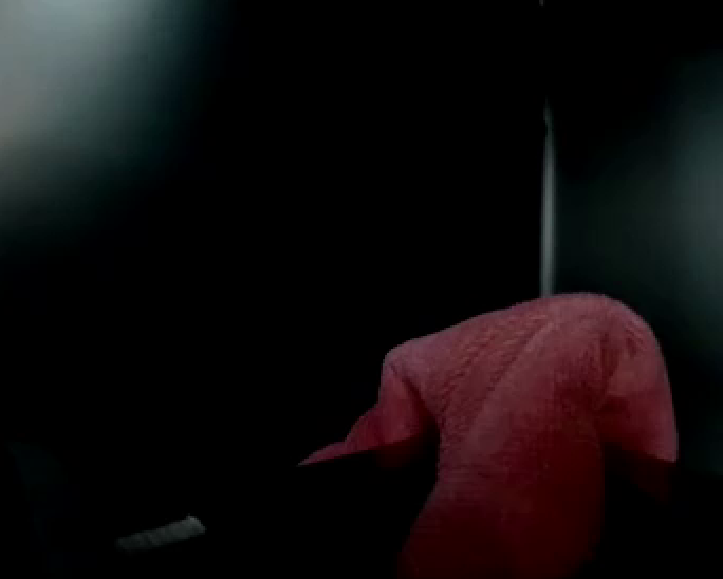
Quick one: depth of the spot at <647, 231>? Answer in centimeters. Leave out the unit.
11
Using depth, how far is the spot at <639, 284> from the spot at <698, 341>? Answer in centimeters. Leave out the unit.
4
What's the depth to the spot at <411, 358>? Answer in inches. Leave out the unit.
4
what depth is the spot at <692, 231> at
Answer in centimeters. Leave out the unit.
9
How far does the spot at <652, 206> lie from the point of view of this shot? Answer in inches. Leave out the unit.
4
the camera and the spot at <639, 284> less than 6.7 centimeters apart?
No.
